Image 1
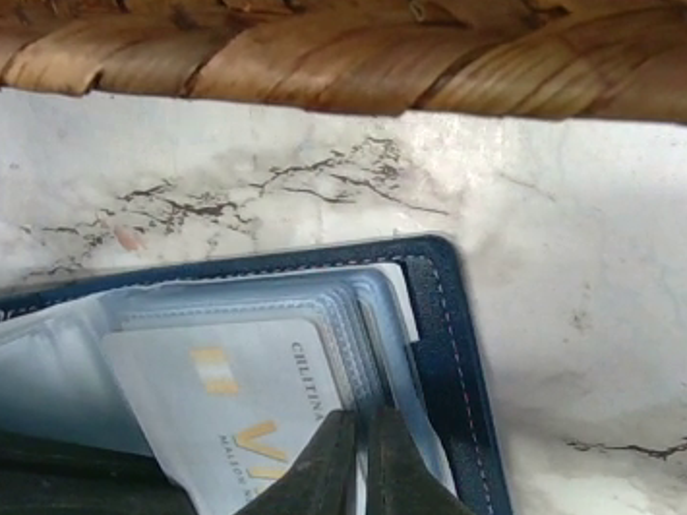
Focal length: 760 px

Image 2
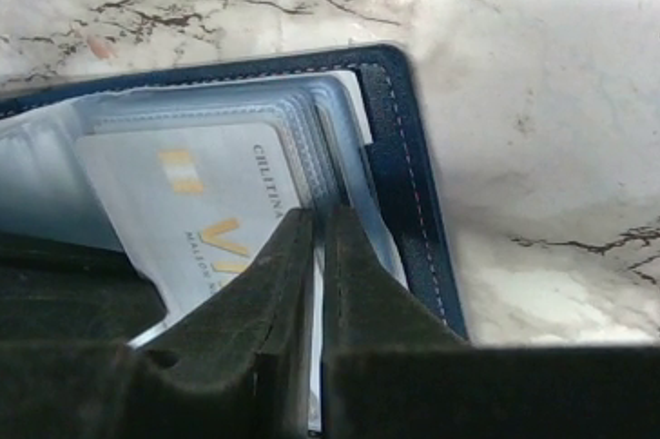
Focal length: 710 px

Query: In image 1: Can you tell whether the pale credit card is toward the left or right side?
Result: left
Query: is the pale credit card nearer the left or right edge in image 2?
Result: left
